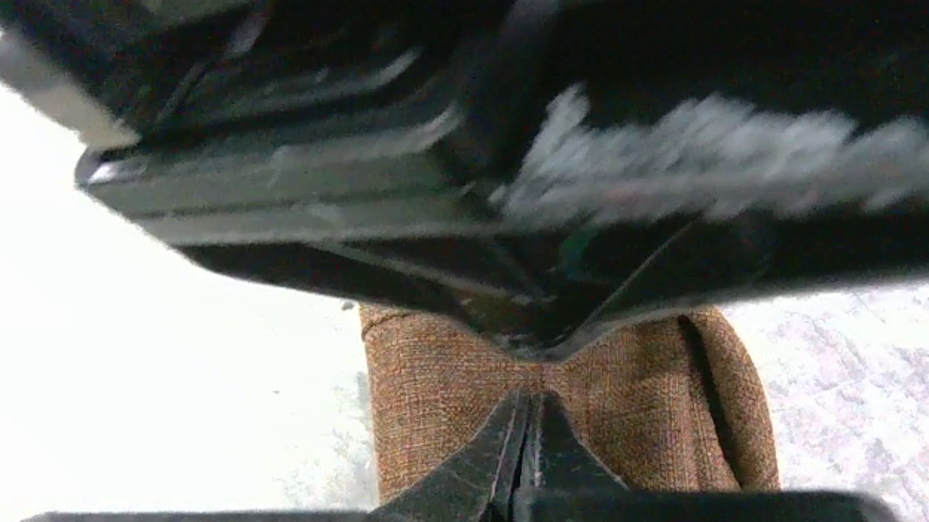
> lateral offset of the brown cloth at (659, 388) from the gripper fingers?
29 millimetres right
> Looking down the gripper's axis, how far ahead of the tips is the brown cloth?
5 millimetres
